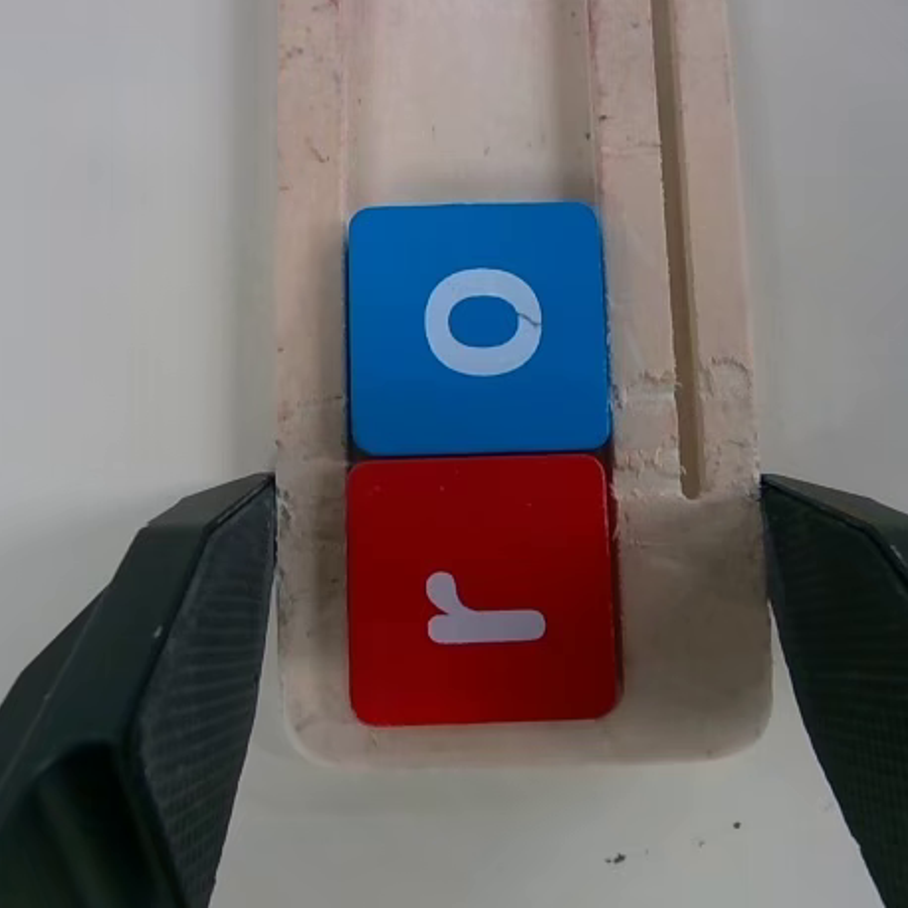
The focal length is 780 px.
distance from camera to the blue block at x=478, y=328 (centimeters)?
~9.7 centimeters.

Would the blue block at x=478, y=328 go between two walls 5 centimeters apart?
Yep.

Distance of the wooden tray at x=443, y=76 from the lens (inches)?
~4.3 inches.

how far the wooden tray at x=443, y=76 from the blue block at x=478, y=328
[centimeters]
~4.0 centimeters.

